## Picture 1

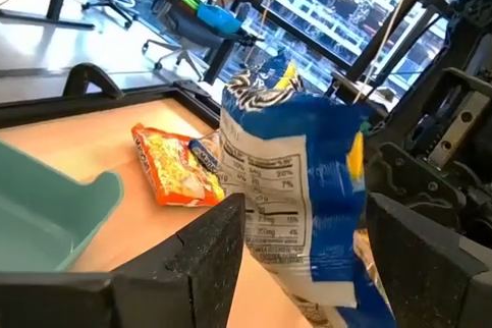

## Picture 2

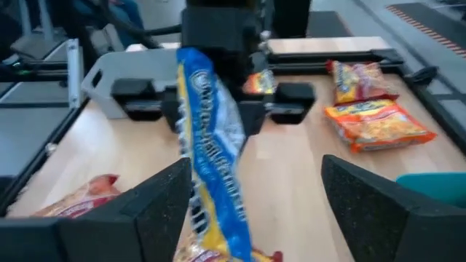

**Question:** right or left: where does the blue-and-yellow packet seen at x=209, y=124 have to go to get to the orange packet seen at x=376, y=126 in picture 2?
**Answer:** right

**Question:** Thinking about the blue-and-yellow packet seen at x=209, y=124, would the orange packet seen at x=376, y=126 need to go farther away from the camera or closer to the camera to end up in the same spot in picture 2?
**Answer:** closer

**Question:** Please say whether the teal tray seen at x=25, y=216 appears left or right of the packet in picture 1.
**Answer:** left

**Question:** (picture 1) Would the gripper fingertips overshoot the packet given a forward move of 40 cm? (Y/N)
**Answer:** Y

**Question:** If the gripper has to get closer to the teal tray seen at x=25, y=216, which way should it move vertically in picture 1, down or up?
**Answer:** down

